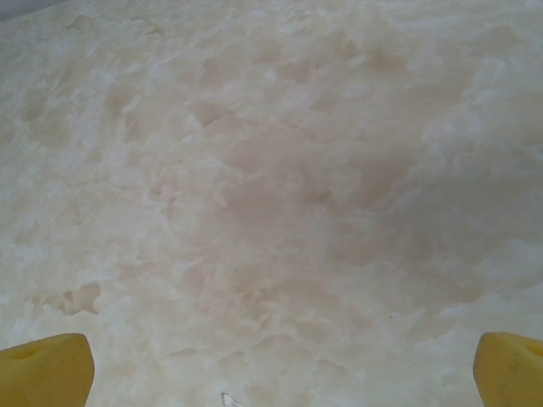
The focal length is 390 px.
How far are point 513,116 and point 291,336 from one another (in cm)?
21.4

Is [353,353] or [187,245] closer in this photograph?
[353,353]

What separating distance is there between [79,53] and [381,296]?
0.474m

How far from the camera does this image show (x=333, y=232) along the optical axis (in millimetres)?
277

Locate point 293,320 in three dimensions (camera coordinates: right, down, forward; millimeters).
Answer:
(15, 78, 261)

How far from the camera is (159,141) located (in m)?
0.380

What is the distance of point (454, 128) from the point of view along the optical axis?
0.910ft

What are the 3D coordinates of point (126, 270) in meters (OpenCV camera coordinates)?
(-0.120, 0.056, 0.328)

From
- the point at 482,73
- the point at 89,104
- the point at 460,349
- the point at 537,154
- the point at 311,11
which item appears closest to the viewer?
the point at 460,349

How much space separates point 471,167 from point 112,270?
29.1cm

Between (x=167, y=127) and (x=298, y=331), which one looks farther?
(x=167, y=127)

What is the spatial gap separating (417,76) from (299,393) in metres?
0.249

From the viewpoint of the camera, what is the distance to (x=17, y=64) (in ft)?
1.789

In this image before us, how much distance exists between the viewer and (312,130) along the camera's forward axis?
0.321 meters

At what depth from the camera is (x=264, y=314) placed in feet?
0.886

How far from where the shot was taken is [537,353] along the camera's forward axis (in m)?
0.077

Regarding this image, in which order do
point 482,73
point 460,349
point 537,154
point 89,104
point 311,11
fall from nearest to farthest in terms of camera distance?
point 460,349, point 537,154, point 482,73, point 311,11, point 89,104

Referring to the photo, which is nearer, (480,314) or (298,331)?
(480,314)

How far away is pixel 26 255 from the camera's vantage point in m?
0.378

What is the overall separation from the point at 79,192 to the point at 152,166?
8.4 centimetres

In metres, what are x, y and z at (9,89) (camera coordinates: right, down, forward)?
(-0.347, -0.151, 0.524)

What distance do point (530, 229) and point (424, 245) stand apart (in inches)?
2.44

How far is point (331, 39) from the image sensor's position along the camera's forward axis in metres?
0.357
